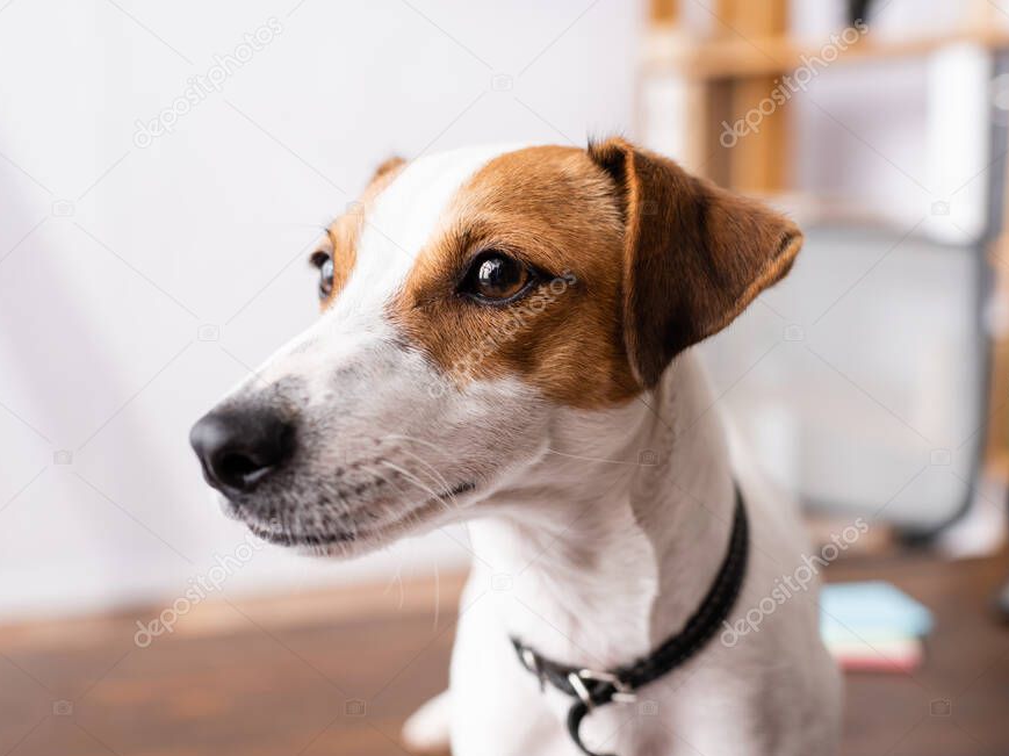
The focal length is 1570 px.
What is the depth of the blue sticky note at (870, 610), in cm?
69.5
